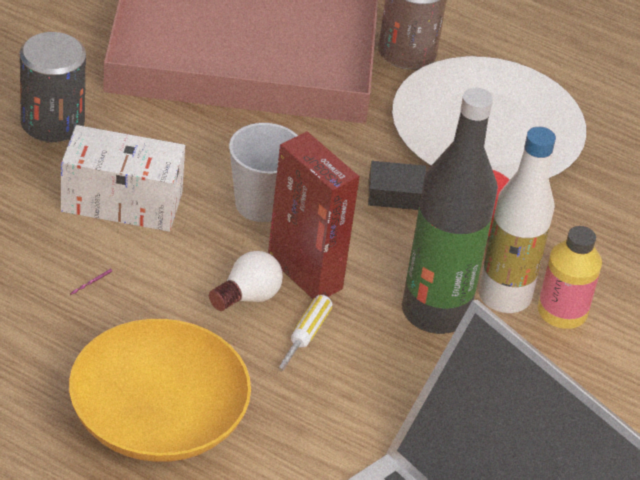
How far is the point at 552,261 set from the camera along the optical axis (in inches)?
83.46

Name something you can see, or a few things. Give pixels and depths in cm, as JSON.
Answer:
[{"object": "plate", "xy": [510, 117], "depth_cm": 240.1}, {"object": "bottle", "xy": [520, 228], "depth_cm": 208.3}]

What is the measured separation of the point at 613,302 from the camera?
2.20 metres

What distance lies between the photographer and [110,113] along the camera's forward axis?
7.687 feet

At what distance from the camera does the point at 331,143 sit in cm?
234.2

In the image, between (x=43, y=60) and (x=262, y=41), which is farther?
(x=262, y=41)

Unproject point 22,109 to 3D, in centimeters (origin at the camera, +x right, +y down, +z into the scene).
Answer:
(-34.1, -14.9, 228.2)

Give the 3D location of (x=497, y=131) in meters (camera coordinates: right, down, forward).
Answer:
(0.212, -0.130, 2.380)

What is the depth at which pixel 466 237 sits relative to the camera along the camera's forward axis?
6.691ft

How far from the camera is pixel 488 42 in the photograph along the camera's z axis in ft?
8.23

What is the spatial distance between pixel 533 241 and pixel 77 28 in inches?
26.85

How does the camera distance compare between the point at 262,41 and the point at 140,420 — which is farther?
the point at 262,41

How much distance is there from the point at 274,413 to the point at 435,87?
0.56 metres

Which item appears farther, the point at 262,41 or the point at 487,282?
the point at 262,41

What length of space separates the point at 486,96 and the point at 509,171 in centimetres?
37.2

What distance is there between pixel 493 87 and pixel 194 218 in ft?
1.44

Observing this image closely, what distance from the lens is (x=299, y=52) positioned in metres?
2.45

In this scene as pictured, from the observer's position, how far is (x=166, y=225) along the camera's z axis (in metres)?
2.21
